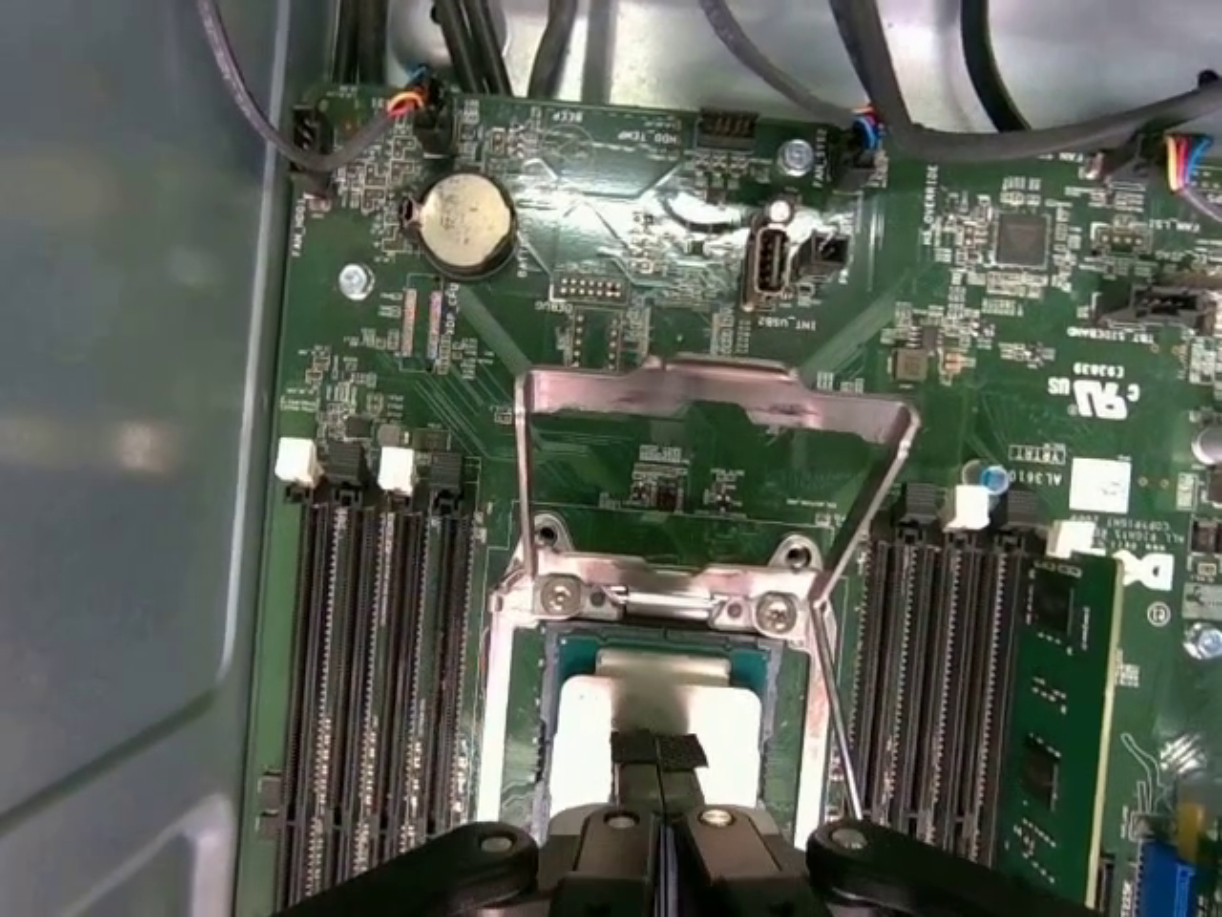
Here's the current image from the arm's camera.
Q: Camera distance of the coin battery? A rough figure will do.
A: 16cm
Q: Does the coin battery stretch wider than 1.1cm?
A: yep
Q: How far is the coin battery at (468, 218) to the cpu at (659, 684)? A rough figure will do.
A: 11cm
